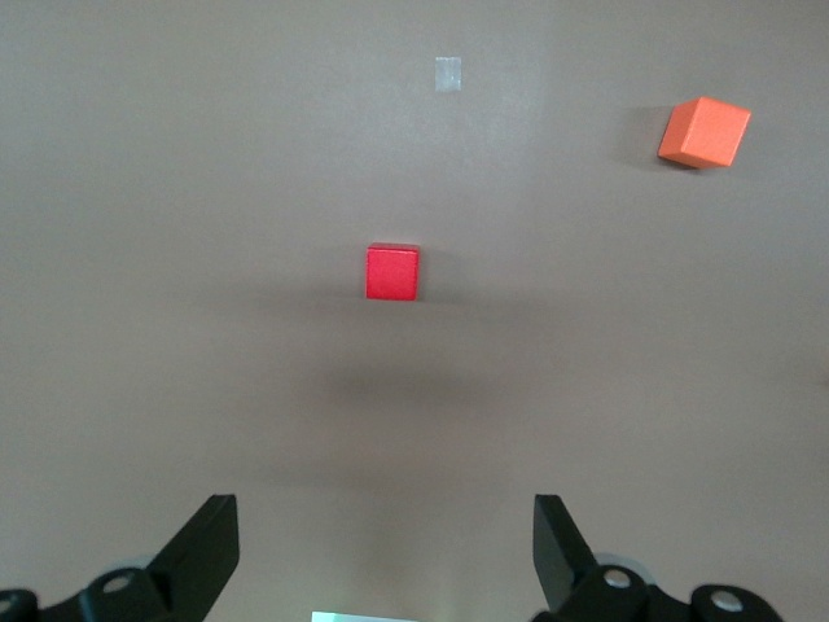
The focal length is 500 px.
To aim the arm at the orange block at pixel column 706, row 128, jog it 26.6 centimeters to the right and 20.4 centimeters up.
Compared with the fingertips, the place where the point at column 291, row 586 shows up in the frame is lower.
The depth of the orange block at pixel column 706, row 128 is 44.2 centimeters.
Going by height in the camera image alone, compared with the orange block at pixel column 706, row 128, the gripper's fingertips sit lower.
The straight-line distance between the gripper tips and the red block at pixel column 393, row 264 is 32.8 centimeters.
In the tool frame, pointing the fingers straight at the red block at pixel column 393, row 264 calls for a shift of 1.4 centimeters to the left and 8.3 centimeters up.
